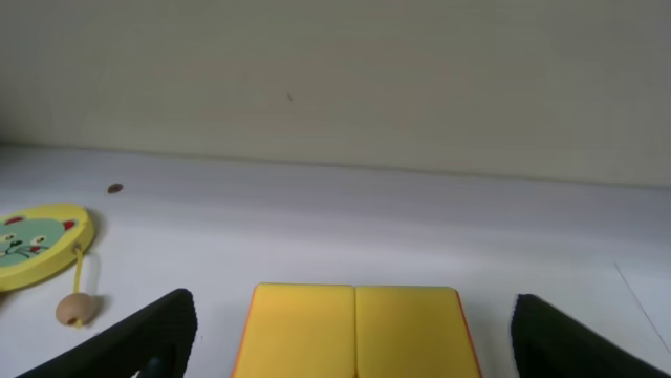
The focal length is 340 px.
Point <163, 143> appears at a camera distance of 225 mm.
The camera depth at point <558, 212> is 194 mm.
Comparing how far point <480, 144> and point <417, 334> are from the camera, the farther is point <480, 144>.
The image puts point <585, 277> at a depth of 159 mm.
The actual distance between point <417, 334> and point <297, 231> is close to 105 mm.
